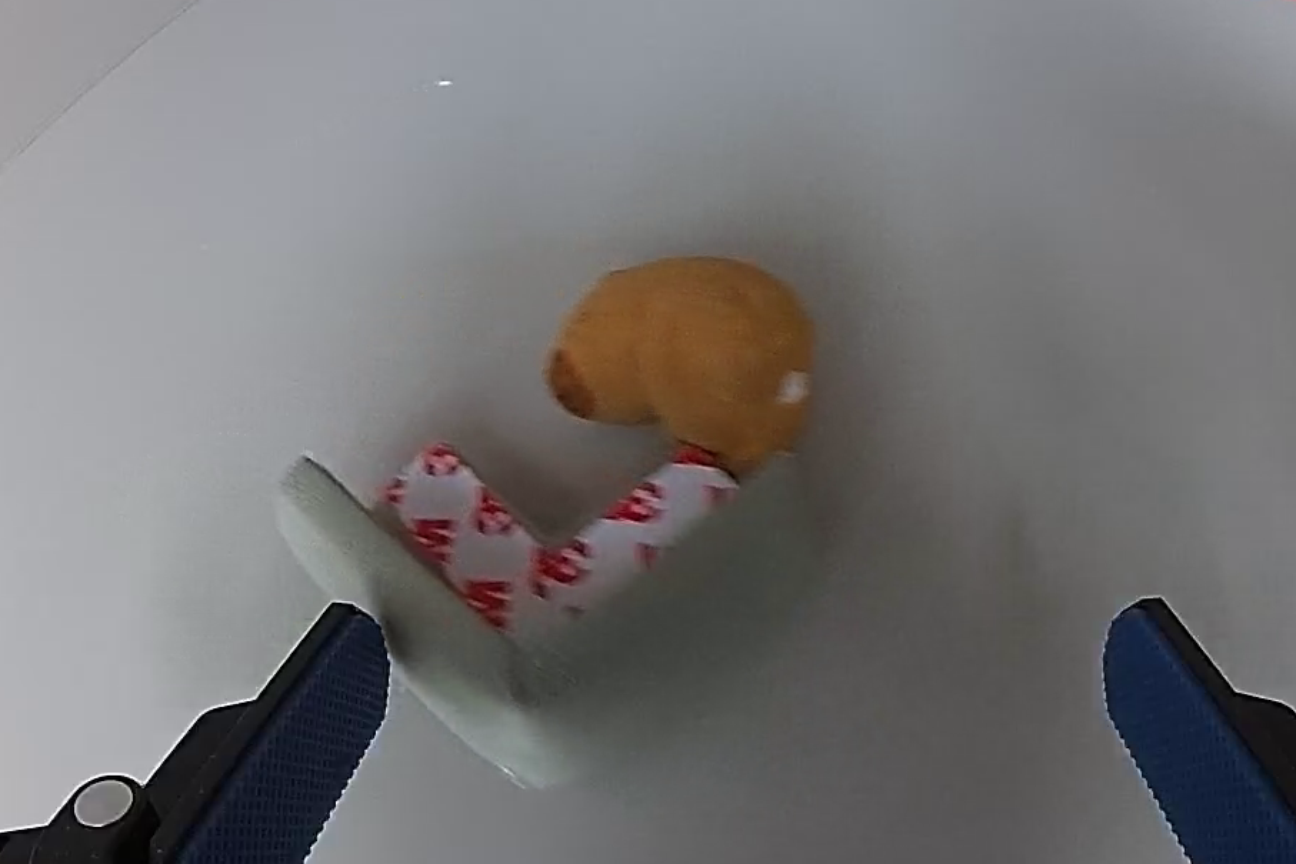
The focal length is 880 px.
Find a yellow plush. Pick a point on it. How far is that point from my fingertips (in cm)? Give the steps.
Where the fingertips would meet: pixel (751, 618), depth ≈ 13.1 cm
Yellow plush: pixel (695, 349), depth ≈ 14.1 cm
Forward = object depth − fingertip depth = 14.1 − 13.1 = 1.0 cm
Right of the fingertips ≈ -0.9 cm
Down from the fingertips ≈ -4.1 cm
Straight-line distance = √(forward² + right² + down²) = √(1.0² + (-0.9)² + (-4.1)²) = 4.3 cm
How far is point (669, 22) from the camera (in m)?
0.256
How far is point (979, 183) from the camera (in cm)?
21.3
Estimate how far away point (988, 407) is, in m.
0.171
